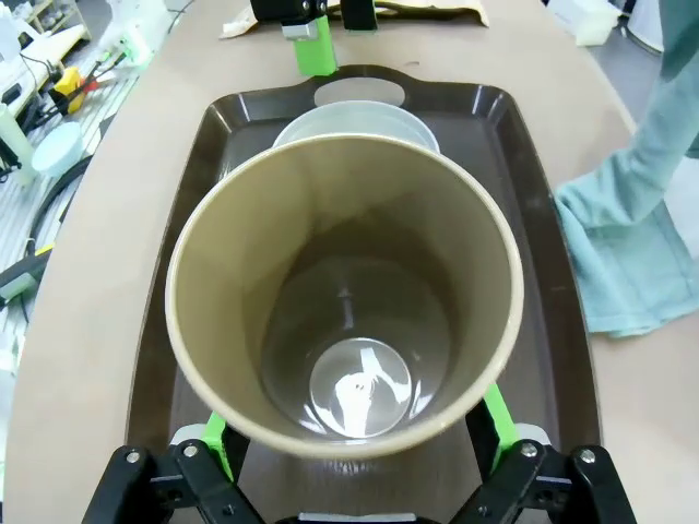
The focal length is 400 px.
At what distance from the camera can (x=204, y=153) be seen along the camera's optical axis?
0.318m

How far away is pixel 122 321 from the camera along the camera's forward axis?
10.58 inches

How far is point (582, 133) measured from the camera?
12.96 inches

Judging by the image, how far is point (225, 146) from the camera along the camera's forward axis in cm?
33.9

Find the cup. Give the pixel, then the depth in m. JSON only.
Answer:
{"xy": [344, 296], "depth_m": 0.154}

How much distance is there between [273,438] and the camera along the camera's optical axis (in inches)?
2.70

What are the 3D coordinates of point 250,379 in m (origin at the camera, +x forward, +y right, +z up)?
(0.121, -0.033, -0.035)

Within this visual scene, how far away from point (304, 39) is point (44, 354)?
0.316 meters

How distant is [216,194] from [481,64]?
39.6cm

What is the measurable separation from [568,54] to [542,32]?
57 mm

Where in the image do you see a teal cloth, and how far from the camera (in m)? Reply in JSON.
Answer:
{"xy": [634, 241], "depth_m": 0.268}

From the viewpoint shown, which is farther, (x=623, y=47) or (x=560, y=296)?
(x=623, y=47)

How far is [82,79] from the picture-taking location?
2.089ft

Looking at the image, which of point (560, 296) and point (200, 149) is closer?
point (560, 296)

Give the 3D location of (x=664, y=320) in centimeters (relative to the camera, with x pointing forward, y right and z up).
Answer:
(23.7, 23.7, -3.7)

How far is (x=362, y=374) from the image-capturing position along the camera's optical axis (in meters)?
0.162

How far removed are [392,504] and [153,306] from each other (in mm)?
196

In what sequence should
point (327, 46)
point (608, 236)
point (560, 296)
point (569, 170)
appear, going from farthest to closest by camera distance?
1. point (569, 170)
2. point (608, 236)
3. point (560, 296)
4. point (327, 46)

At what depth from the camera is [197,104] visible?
38.3 cm
